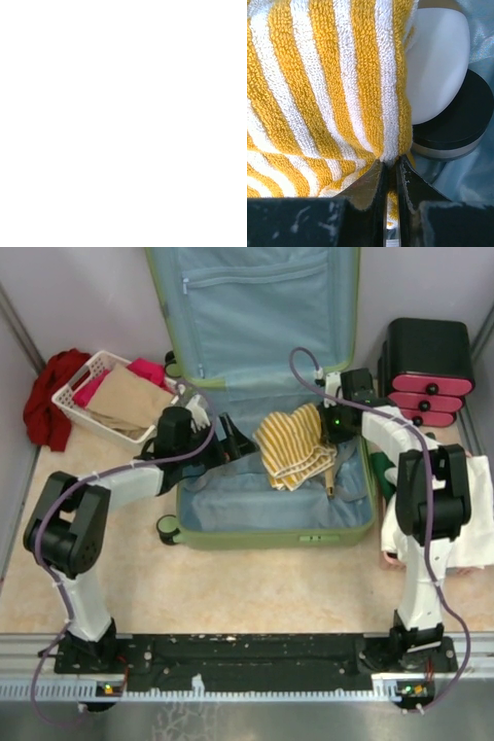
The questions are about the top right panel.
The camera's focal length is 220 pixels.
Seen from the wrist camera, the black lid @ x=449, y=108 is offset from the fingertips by 3.4 centimeters to the right.
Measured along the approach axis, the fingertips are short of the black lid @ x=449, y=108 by 1.4 centimeters.
